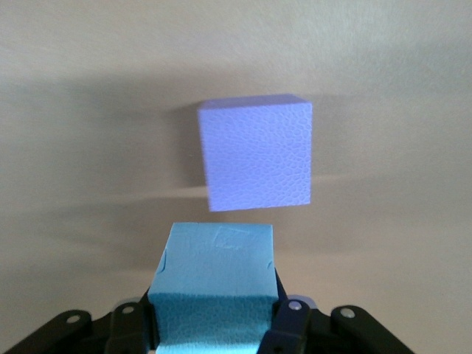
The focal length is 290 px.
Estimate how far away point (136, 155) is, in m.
0.212
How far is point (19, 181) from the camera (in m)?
0.216
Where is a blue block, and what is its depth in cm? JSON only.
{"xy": [216, 285], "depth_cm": 12.6}
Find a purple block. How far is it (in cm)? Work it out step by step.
Position in the image: (255, 153)
Edges: (203, 156), (310, 148)
Size in pixels = sqrt((310 - 203)^2 + (156 - 148)^2) = 107 px
True size: about 5.8 cm
Distance from the camera = focal length * true size / size in pixels = 290 * 5.8 / 107 = 15.7 cm
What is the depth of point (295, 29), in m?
0.185
